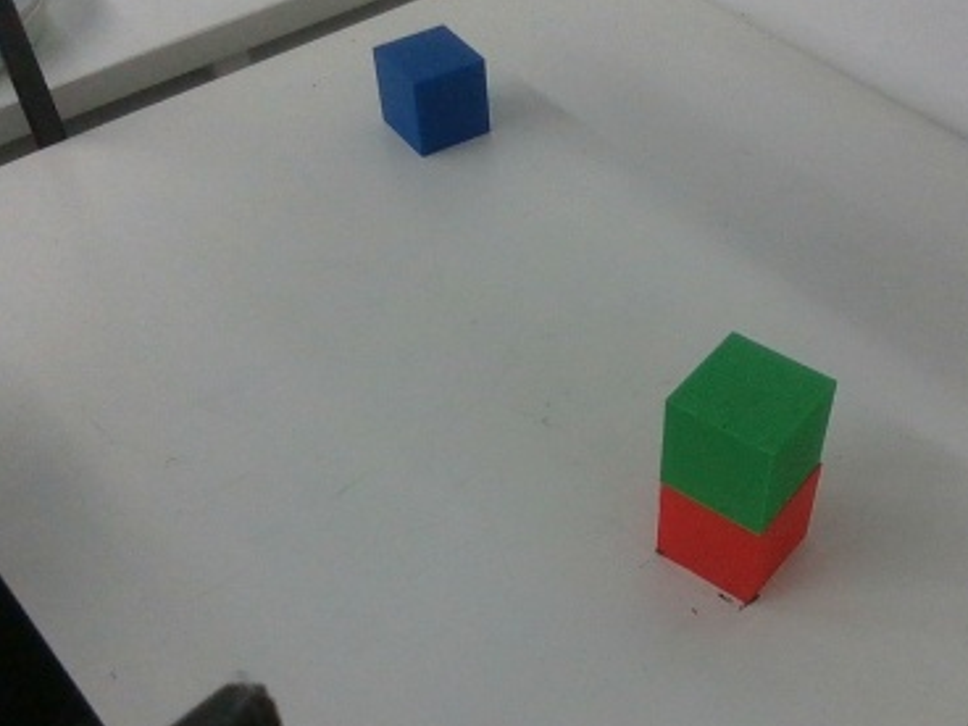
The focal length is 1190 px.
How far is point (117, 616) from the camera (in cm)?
51.4
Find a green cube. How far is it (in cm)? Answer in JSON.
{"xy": [748, 411], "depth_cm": 45.9}
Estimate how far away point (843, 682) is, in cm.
49.6
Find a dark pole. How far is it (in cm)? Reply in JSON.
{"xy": [11, 27], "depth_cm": 69.4}
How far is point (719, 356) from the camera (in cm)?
47.9
